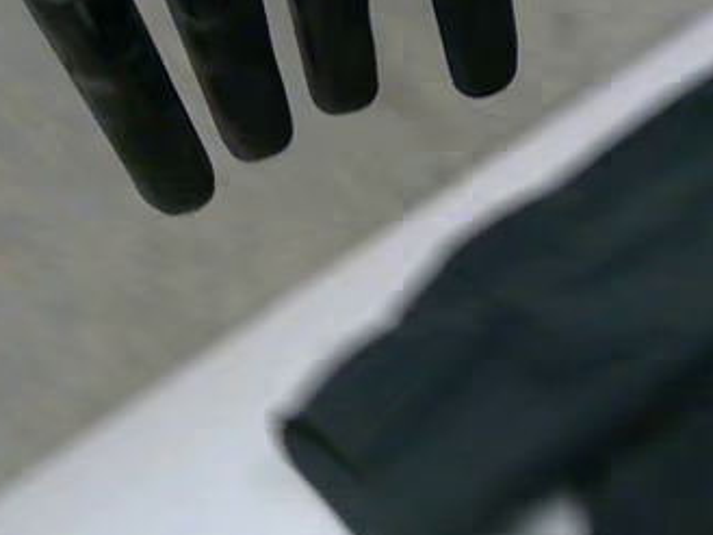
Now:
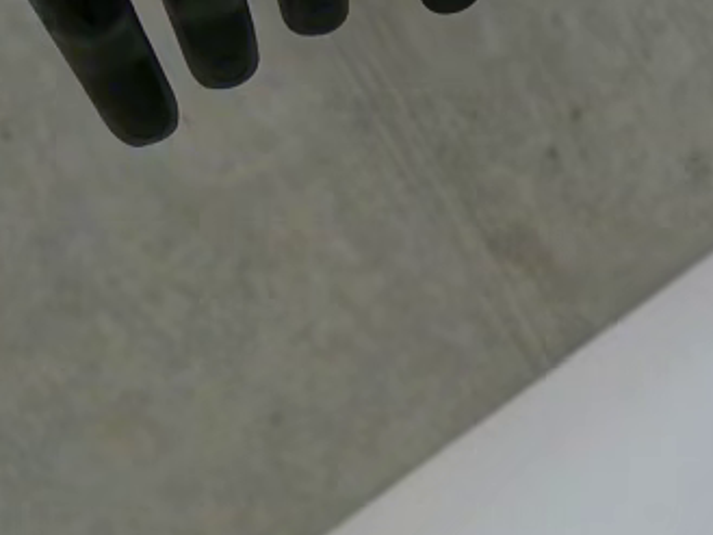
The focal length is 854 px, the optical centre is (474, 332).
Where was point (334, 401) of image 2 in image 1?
[212, 231]
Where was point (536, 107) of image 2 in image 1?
out of view
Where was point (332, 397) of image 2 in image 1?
[210, 227]
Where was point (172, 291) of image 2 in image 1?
[47, 117]
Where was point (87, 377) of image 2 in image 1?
out of view
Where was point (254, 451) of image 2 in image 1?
[134, 276]
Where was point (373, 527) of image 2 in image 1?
[249, 347]
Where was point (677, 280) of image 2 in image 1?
[539, 131]
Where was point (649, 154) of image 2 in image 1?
[519, 8]
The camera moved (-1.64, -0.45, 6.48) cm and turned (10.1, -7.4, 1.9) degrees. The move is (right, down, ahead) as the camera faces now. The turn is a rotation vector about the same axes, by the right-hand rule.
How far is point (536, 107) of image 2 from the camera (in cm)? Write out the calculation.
Same point in image 1: out of view, so can't triangulate
Estimated depth ~ 70.0 cm
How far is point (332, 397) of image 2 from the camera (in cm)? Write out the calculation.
Same point in image 1: (210, 227)
Lens distortion: small
With the camera's turn undone = (210, 227) rotated by (-10.1, 7.4, -1.9) degrees = (327, 386)
Parallax in y = 386 - 397 = -11 px
Pixels from centre = 386 - 332 = 54 px
Depth = (focal length * move down - pixels from centre * move ahead) / parallax = (854 * (-0.45) - 54 * 6.48) / (-11) = (-384.3 - 349.92) / (-11) = -734.22 / (-11) = 66.7 cm
